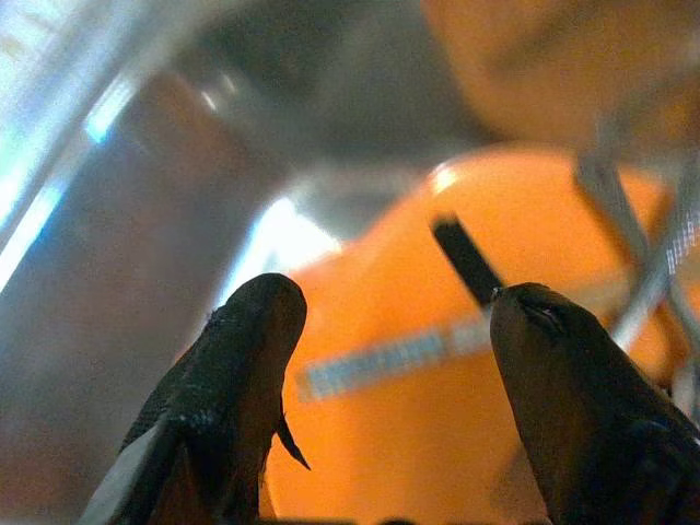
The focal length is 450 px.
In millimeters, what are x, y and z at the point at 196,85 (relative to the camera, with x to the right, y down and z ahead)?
(-94, -105, 263)

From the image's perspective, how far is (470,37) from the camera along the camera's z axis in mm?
203

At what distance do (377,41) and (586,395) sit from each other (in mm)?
208

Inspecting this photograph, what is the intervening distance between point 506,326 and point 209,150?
0.804 ft

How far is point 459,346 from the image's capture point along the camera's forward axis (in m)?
0.20

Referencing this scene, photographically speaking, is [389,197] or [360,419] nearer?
[360,419]

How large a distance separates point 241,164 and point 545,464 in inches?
10.67

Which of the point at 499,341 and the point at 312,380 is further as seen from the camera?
the point at 312,380

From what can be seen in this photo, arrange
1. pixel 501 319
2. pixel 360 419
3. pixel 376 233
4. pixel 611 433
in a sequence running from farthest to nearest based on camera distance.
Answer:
pixel 376 233, pixel 360 419, pixel 501 319, pixel 611 433

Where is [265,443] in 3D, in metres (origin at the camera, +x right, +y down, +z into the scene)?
(-0.015, 0.031, 0.075)

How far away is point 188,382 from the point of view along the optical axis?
0.213 feet

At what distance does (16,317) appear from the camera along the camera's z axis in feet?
0.79

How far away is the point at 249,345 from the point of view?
0.07 meters

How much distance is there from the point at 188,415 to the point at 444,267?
19.4 centimetres

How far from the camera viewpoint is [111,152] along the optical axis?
10.16 inches

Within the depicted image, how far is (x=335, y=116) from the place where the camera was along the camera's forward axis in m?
0.29

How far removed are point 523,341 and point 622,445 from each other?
0.03 metres

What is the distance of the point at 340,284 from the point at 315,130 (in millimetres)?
115

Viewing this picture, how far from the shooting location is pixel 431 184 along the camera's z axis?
0.909ft

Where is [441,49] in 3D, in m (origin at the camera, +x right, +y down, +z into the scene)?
(0.043, -0.104, 0.216)

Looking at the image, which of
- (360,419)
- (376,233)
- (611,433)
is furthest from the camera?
(376,233)

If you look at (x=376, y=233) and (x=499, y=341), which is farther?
(x=376, y=233)

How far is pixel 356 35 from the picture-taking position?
0.23 meters
